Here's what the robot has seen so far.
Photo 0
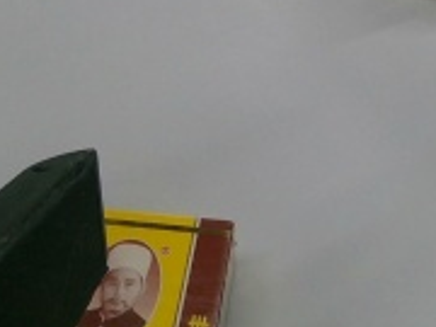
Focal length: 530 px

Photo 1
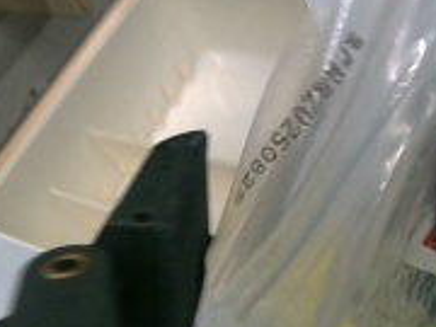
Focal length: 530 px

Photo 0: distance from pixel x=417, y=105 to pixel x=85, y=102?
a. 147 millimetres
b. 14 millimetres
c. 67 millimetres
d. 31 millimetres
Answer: a.
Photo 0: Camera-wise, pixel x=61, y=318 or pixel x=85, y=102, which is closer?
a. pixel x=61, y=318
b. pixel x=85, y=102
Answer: a.
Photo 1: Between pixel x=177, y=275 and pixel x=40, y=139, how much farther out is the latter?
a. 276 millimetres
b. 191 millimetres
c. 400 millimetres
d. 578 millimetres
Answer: a.
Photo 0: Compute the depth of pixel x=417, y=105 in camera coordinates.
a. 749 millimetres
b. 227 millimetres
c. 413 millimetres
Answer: b.
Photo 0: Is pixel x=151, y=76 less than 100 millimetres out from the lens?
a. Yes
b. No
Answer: b.
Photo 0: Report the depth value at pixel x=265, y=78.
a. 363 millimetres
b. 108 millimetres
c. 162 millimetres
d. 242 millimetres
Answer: d.
